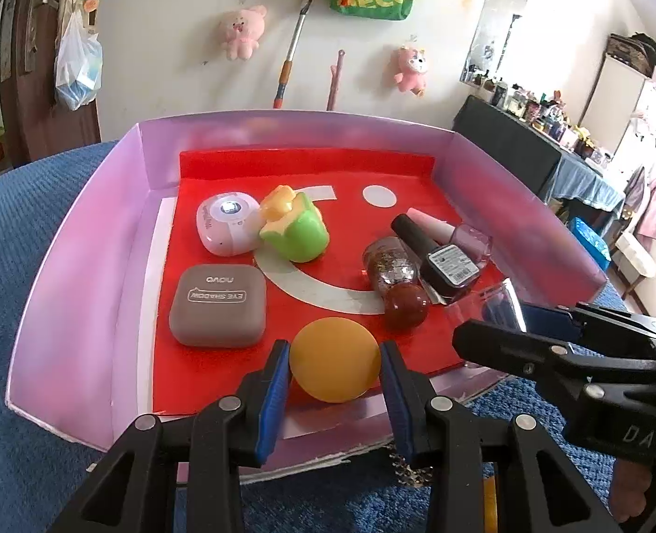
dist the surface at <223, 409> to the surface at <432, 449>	6 cm.
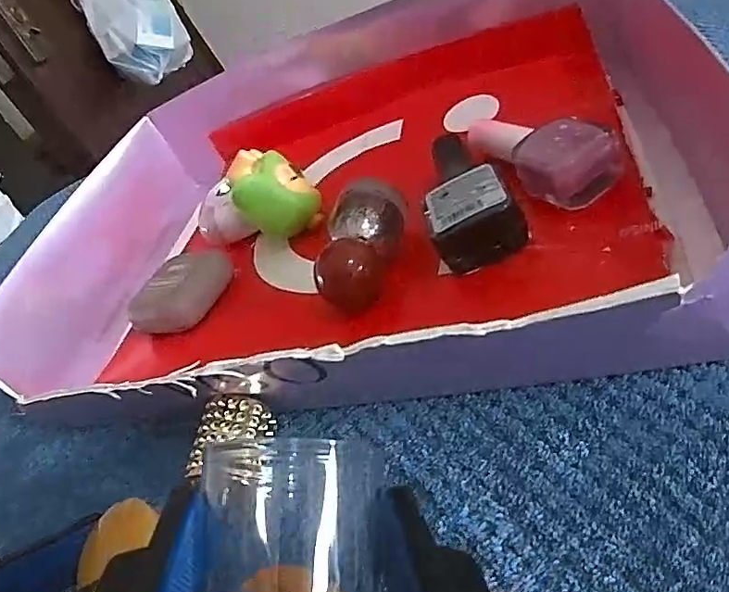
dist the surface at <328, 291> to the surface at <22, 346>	17 cm.
